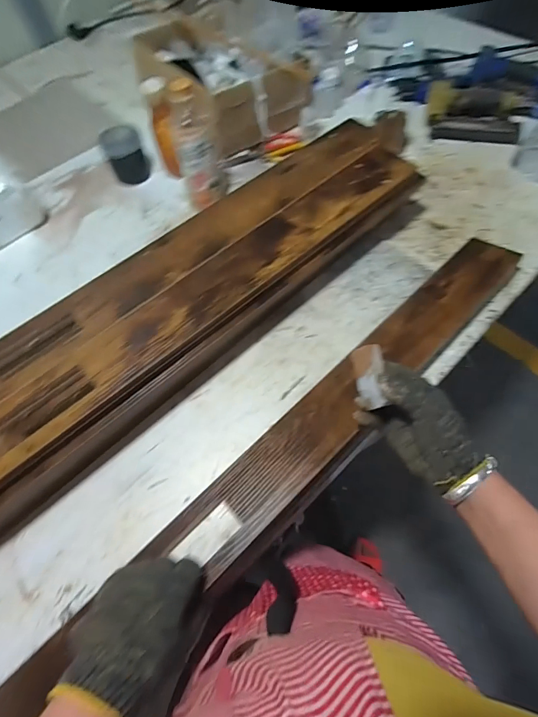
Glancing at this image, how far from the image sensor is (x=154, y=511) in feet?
1.522

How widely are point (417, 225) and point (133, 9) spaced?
1124mm

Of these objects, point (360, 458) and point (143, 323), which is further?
point (360, 458)

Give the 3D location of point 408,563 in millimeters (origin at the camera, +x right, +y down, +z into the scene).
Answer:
(461, 679, 1216)

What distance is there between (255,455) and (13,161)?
978 millimetres

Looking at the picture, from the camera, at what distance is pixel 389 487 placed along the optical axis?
4.178ft

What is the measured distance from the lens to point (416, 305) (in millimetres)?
561

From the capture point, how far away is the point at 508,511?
329 millimetres

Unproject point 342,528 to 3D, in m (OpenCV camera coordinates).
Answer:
(0.255, 0.589, 1.278)

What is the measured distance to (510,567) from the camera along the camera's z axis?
0.320 meters

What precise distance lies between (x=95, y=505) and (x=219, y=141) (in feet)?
2.270

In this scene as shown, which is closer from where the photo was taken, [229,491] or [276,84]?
[229,491]

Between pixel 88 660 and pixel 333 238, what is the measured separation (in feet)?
1.750

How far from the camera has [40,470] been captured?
42.3 centimetres

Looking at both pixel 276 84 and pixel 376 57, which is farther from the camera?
pixel 376 57

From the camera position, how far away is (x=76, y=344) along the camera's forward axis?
467 mm

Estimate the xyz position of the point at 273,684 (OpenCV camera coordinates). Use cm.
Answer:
(0.3, 19.8, 22.3)

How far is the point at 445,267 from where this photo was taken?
23.42 inches

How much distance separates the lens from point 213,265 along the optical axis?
511 millimetres

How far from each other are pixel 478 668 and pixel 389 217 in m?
1.273

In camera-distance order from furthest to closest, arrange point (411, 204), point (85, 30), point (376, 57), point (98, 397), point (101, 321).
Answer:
point (85, 30), point (376, 57), point (411, 204), point (101, 321), point (98, 397)

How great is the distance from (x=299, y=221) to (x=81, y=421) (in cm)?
39.8

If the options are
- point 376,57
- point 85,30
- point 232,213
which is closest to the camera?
point 232,213
